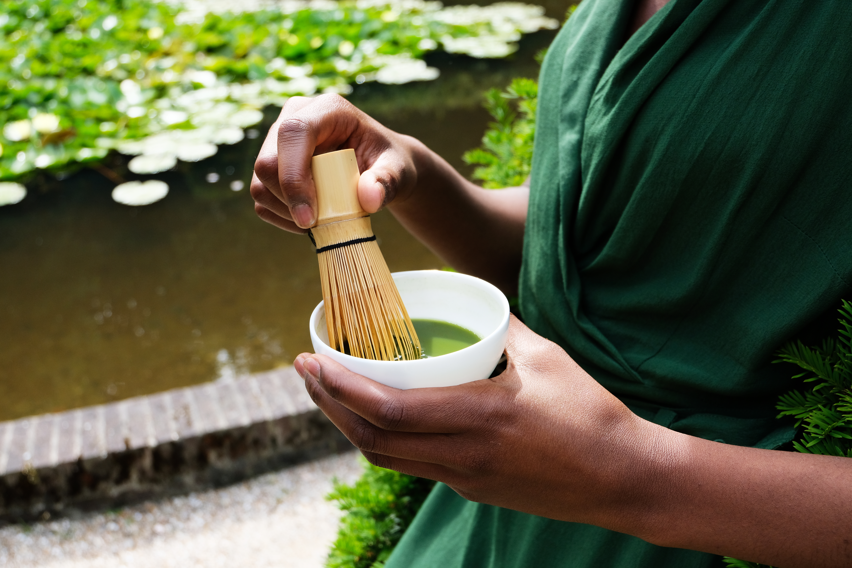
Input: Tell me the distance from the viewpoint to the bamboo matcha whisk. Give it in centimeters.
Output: approx. 46.9 centimetres
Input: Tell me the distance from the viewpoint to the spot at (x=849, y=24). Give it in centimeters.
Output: approx. 47.6 centimetres
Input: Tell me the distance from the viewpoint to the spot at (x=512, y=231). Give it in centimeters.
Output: approx. 69.9 centimetres
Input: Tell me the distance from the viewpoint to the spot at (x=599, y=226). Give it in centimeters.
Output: approx. 57.6 centimetres
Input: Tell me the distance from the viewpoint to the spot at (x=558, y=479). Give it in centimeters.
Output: approx. 45.0 centimetres
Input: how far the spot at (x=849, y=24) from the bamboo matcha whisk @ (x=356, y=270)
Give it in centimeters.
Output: approx. 28.6 centimetres
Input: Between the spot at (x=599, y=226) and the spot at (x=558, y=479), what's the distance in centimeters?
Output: approx. 18.7 centimetres
